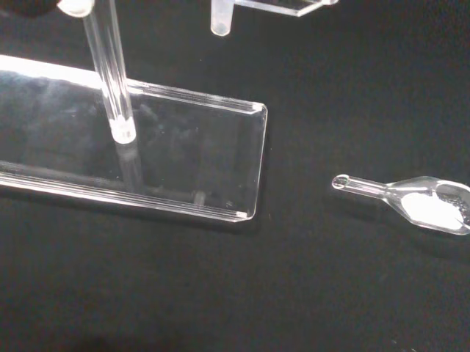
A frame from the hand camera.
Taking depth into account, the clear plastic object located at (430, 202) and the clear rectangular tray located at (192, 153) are 17.1cm apart.
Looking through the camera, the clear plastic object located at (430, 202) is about 31.5cm away.
